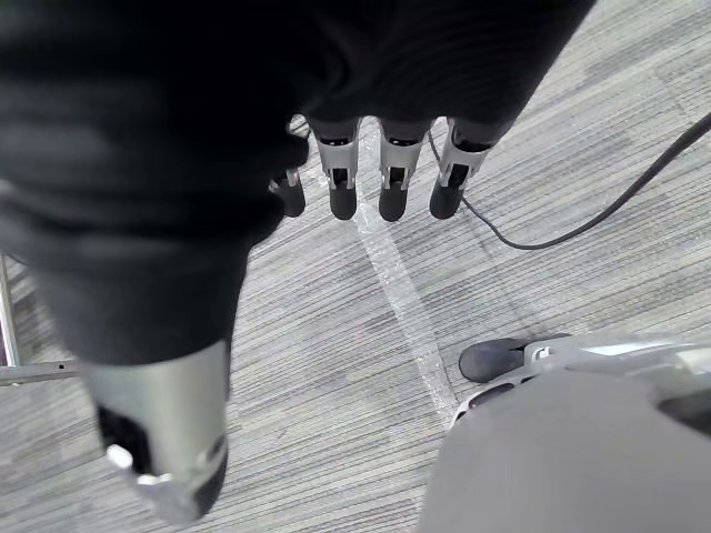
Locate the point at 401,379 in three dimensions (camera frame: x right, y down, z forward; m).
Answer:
(0.099, 0.180, 0.610)

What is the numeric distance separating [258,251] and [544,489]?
687mm

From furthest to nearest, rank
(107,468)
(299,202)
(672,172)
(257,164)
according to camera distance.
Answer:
(107,468), (672,172), (299,202), (257,164)

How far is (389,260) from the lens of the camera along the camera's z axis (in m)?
0.62

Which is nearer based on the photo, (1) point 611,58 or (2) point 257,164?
(2) point 257,164

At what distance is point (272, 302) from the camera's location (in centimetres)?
69.5

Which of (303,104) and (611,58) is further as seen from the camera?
(611,58)

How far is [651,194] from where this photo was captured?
20.12 inches

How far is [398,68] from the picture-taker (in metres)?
0.07

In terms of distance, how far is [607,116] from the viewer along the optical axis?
1.718 feet

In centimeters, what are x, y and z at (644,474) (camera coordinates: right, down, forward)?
(6.0, 3.9, 6.6)

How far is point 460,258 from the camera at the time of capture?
583 millimetres

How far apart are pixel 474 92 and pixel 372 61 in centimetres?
2.8

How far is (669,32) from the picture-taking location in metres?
0.51

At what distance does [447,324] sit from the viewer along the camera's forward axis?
58.8 cm

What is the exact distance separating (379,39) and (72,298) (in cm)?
6.7

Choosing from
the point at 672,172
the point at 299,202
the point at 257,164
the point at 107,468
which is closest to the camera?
the point at 257,164

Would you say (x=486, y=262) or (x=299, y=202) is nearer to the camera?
(x=299, y=202)

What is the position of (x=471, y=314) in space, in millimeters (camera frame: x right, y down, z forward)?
(214, 59, 576)

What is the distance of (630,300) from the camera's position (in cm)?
51.4

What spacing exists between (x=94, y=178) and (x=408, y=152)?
0.12m

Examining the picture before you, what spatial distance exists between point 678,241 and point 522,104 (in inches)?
24.03

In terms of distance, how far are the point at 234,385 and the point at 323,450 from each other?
230mm
